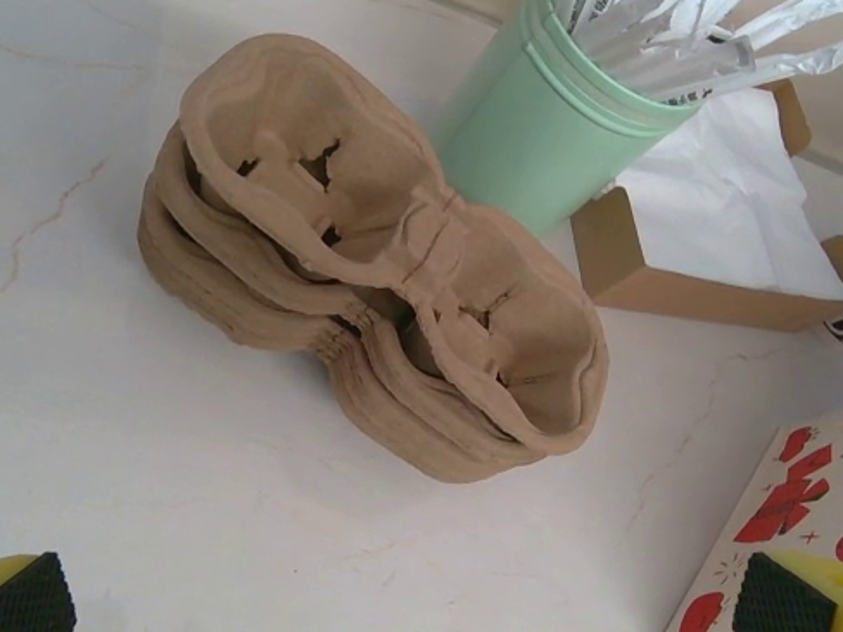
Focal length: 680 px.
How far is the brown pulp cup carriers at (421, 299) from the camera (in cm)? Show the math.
Real span ≈ 20.5 cm
Endpoints: (178, 117), (591, 427)
Span in the image = √((591 - 178)² + (427 - 117)²) = 516 px
Distance from the camera = focal length × real span / span in the image = 680 × 20.5 / 516 = 27.0 cm
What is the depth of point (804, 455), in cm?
42.3
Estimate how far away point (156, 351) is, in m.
0.335
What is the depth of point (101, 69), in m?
0.381
